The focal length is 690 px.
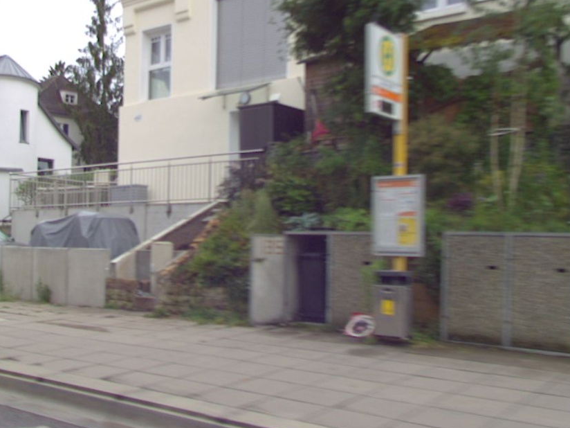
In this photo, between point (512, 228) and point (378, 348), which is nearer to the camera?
point (378, 348)

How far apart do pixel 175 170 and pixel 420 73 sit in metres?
7.62

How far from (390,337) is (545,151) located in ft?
11.0

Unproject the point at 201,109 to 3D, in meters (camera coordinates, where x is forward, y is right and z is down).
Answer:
(16.69, -2.03, -2.46)

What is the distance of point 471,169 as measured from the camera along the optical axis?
10.7m

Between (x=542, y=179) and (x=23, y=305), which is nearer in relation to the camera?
(x=542, y=179)

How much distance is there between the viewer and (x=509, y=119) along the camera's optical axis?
10720 mm

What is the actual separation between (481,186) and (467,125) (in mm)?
1188

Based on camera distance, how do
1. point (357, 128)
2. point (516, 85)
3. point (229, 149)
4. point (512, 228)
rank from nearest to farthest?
point (512, 228) → point (516, 85) → point (357, 128) → point (229, 149)

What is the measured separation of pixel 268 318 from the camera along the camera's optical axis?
29.5 ft

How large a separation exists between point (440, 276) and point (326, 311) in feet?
4.84

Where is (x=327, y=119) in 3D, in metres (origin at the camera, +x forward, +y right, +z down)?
(11.19, 0.63, -1.45)

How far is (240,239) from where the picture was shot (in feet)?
35.4

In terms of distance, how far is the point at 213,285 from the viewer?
1003cm

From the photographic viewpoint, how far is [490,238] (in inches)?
321

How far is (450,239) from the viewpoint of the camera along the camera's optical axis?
9.01 meters

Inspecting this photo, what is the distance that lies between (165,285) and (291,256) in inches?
88.4

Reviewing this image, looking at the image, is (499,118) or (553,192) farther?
(499,118)

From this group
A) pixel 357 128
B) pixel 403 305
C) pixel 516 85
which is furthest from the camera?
pixel 357 128

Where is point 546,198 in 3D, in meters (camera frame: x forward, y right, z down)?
(9.44, 3.25, -0.19)

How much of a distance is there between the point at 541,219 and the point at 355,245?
2.23 meters

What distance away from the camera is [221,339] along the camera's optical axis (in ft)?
27.2

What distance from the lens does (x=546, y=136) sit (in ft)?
34.2
